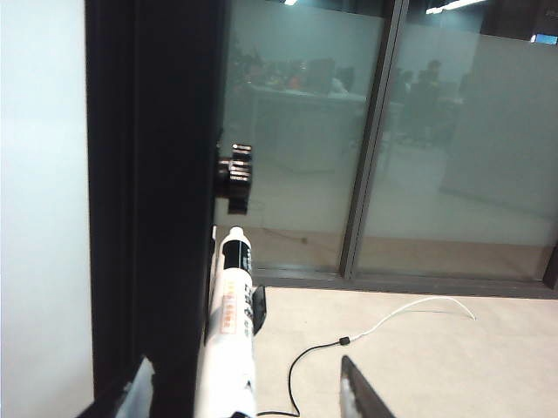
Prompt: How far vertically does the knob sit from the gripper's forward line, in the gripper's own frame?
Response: up 2.8 cm

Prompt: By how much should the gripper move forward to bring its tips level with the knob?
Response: approximately 4.1 cm

